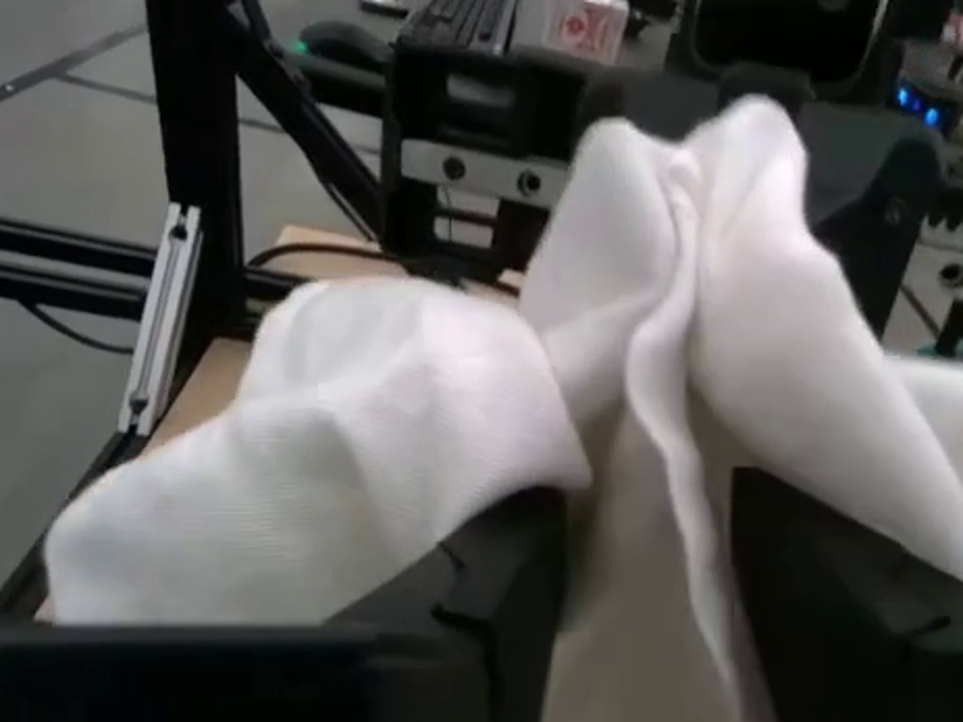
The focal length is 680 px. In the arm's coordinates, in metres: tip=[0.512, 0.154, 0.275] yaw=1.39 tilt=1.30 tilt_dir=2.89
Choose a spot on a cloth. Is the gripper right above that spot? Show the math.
Cloth: at (683, 363)
Going straight down, the gripper lands at: (649, 493)
Gap right in the image: about -0.006 m (measured in the arm's xy plane; from this camera angle, the point appears right of the landing spot)
Gap up in the image: about -0.007 m (measured in the arm's xy plane; from this camera angle, the point appears above the landing spot)
Image right, in the arm's axes = (cos(yaw), sin(yaw)) = (cos(1.39), sin(1.39)) = (0.180, 0.984)
Image up, in the arm's axes = (-sin(yaw), cos(yaw)) = (-0.984, 0.180)
Move = gap right * image right + gap up * image up = -0.006 * (0.180, 0.984) + (-0.007) * (-0.984, 0.180) = (0.006, -0.007) m
Goal = tip + move = (0.512, 0.154) + (0.006, -0.007) = (0.518, 0.147) m
Length of the move = sqrt(0.006^2 + (-0.007)^2) = 0.009 m
Lined up (within 0.02 m)? 0.009 < 0.02, so yes
